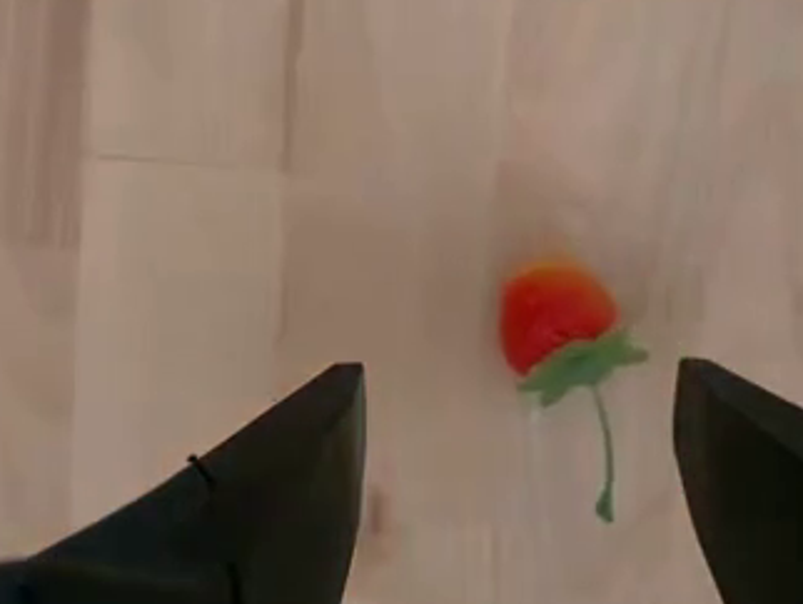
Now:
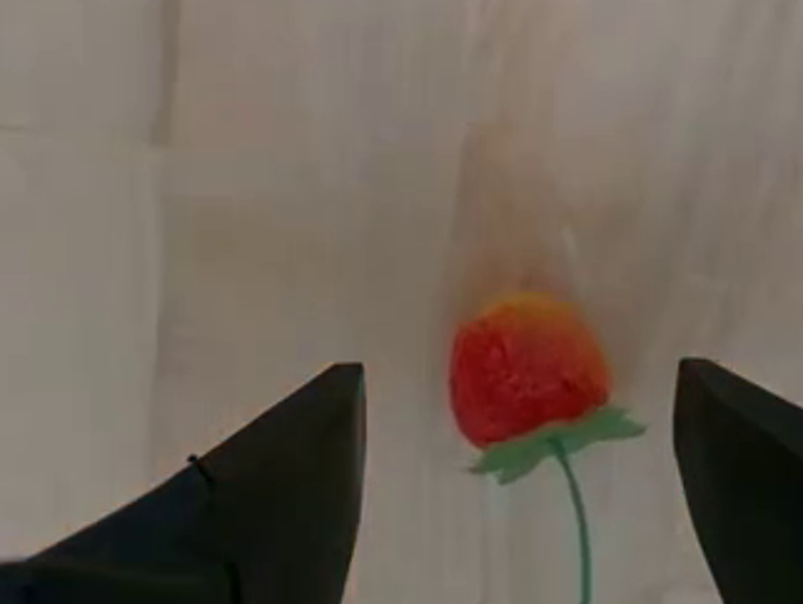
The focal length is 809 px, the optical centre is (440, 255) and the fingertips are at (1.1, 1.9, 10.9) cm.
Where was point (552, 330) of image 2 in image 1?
[571, 283]
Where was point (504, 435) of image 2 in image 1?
[541, 359]
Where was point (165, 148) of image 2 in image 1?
[288, 174]
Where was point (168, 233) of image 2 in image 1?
[287, 234]
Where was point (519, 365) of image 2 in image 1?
[549, 309]
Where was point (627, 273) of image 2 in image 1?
[624, 246]
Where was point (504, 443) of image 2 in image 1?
[541, 365]
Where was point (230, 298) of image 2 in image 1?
[330, 278]
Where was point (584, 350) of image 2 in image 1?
[596, 296]
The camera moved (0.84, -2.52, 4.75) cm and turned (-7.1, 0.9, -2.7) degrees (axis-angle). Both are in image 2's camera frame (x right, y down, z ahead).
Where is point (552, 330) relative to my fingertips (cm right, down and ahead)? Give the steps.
In image 1: (571, 283)
Lens distortion: small
With the camera's turn undone = (571, 283) rotated by (7.1, -0.9, 2.7) degrees = (559, 188)
Disparity in y = 188 - 330 = -142 px
Pixels from centre = 188 - 255 = -67 px
Depth = (focal length * move down - pixels from centre * move ahead) / disparity = (809 * (-2.52) - (-67) * 4.75) / (-142) = (-2038.68 - (-318.25)) / (-142) = -1720.43 / (-142) = 12.1 cm
Right of the camera = (x - centre x) * depth / focal length = (552 - 440) * 12.1 / 809 = 1.7 cm
Down from the camera = (y - centre y) * depth / focal length = (330 - 255) * 12.1 / 809 = 1.1 cm
From the fingertips = (right, down, depth) - fingertips = (1.7, 1.1, 12.1) - (1.1, 1.9, 10.9) = (0.6, -0.8, 1.2) cm
Is that point where the fingertips would close? maybe
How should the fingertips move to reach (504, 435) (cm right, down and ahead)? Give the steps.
In image 1: (541, 359)
Lens distortion: small
With the camera's turn undone = (541, 359) rotated by (7.1, -0.9, 2.7) degrees = (525, 262)
Disparity in y = 262 - 435 = -173 px
Pixels from centre = 262 - 255 = 7 px
Depth = (focal length * move down - pixels from centre * move ahead) / disparity = (809 * (-2.52) - 7 * 4.75) / (-173) = (-2038.68 - 33.25) / (-173) = -2071.93 / (-173) = 12.0 cm
Right of the camera = (x - centre x) * depth / focal length = (504 - 440) * 12.0 / 809 = 0.9 cm
Down from the camera = (y - centre y) * depth / focal length = (435 - 255) * 12.0 / 809 = 2.7 cm
From the fingertips = (right, down, depth) - fingertips = (0.9, 2.7, 12.0) - (1.1, 1.9, 10.9) = (-0.2, 0.8, 1.1) cm
Is that point where the fingertips would close? maybe
